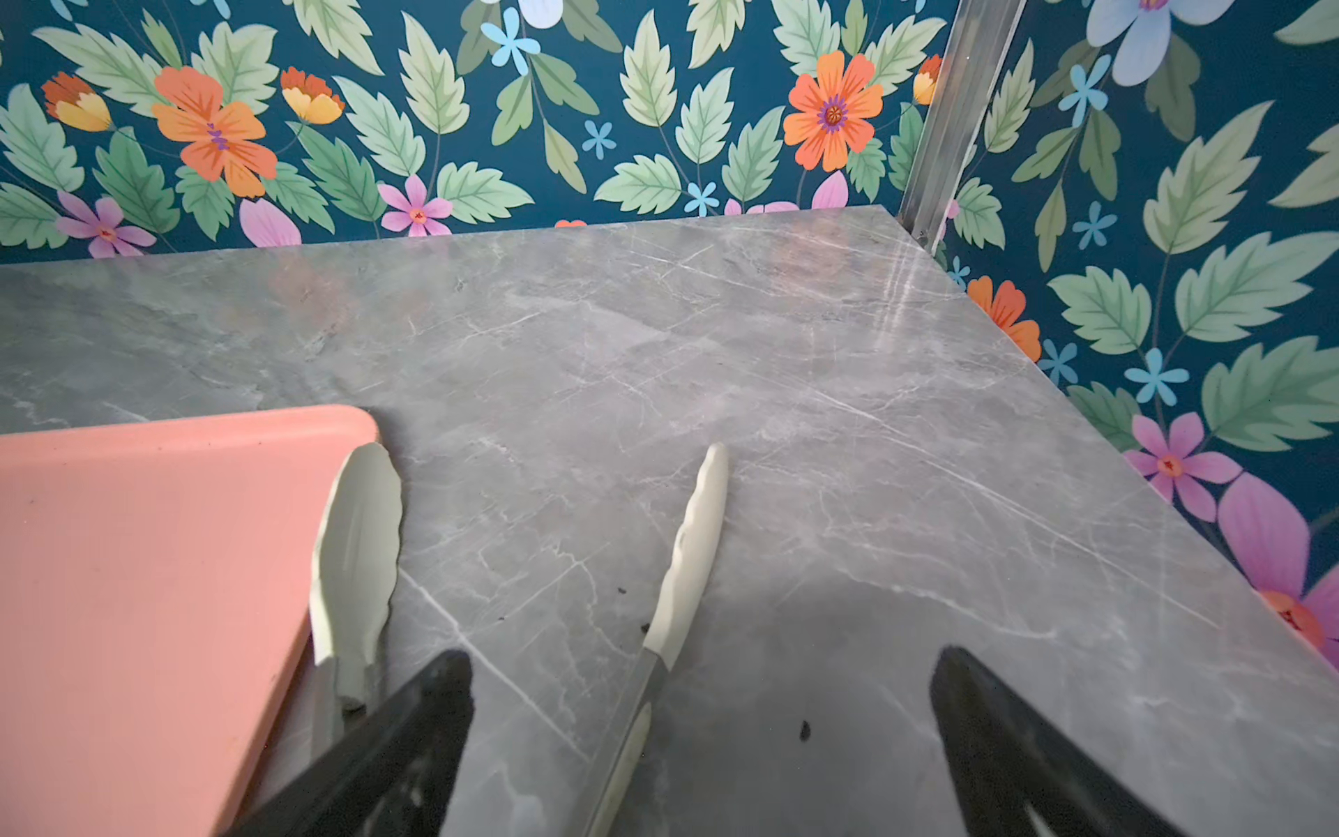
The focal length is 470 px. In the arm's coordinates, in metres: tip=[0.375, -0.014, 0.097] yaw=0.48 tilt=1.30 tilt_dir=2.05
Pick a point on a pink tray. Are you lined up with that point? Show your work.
Pink tray: pixel (160, 521)
Going straight down, the gripper lands at: (698, 781)
Error right in the image ≈ -0.239 m
Error up in the image ≈ 0.091 m
Image right, in the arm's axes = (cos(yaw), sin(yaw)) = (cos(0.48), sin(0.48)) = (0.887, 0.462)
Image up, in the arm's axes = (-sin(yaw), cos(yaw)) = (-0.462, 0.887)
Move = error right * image right + error up * image up = -0.239 * (0.887, 0.462) + 0.091 * (-0.462, 0.887) = (-0.254, -0.030) m
Target = tip + move = (0.375, -0.014) + (-0.254, -0.030) = (0.121, -0.044) m
Distance to move = sqrt((-0.254)^2 + (-0.030)^2) = 0.256 m
Lined up (within 0.02 m)? 0.256 >= 0.02, so no
